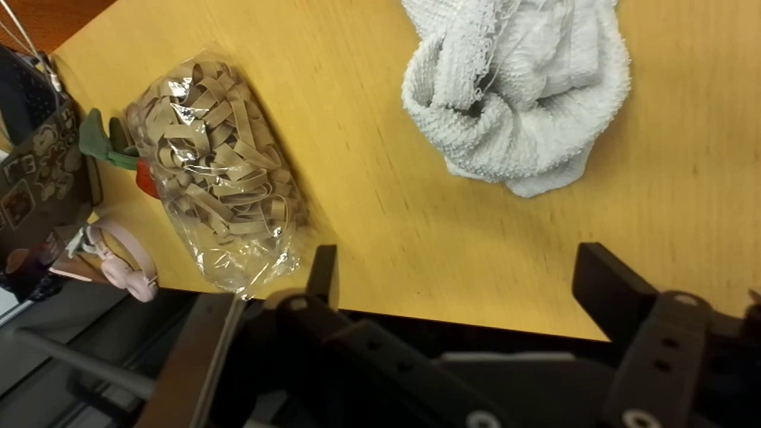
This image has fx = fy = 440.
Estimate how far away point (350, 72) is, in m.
0.386
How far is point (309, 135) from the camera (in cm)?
45.5
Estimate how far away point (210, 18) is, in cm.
43.3
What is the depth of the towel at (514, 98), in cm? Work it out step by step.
True span: about 13.6 cm
Edges: (402, 98), (624, 98)
Span in the image = 624 - 402 = 222 px
Depth = focal length * true span / span in the image = 440 * 13.6 / 222 = 27.0 cm
